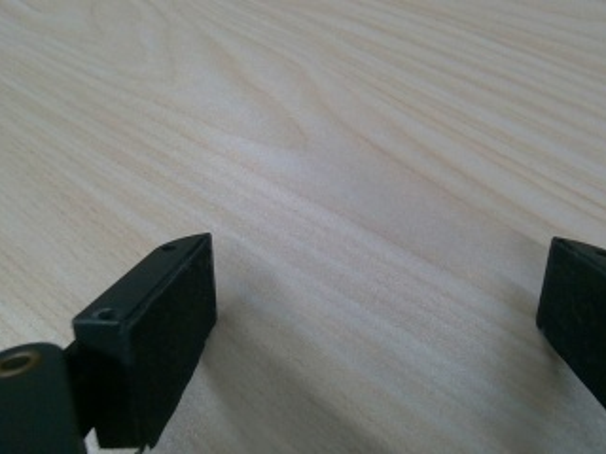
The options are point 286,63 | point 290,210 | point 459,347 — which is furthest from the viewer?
point 286,63

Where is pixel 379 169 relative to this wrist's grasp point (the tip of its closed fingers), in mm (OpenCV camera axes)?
(5, -24, 13)

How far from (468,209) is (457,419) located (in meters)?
0.056

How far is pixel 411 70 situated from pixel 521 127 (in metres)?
0.043

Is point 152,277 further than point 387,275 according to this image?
No

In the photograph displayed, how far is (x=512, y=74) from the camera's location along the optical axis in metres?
0.139

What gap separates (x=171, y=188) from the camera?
0.126 m

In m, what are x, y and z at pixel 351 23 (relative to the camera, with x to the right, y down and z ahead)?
(0.019, -0.078, 0.156)

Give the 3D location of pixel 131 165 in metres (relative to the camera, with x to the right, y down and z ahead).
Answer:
(-0.052, -0.019, 0.131)

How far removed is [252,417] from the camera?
9.5 cm

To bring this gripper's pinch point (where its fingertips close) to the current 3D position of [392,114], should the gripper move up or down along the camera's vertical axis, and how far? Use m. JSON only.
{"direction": "up", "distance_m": 0.044}

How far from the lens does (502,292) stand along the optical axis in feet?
0.339

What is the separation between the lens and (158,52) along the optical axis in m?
0.155

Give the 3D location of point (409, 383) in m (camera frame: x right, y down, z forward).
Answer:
(0.025, 0.037, 0.095)

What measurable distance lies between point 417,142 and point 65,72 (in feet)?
0.414

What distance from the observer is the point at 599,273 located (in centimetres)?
6.8

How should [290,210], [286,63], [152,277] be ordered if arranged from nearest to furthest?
[152,277] → [290,210] → [286,63]

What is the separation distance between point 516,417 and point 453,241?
0.045 metres

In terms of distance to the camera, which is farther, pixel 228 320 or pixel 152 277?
pixel 228 320

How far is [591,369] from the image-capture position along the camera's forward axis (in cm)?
7.0

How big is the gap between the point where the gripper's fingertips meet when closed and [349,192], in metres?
0.020

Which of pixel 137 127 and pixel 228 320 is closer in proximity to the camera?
pixel 228 320

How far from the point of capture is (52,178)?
0.131 m

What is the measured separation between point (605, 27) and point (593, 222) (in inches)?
3.57

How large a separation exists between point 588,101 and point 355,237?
95mm

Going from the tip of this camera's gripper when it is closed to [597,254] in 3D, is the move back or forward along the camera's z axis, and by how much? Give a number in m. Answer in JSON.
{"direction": "back", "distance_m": 0.037}

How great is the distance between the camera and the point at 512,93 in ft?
0.443
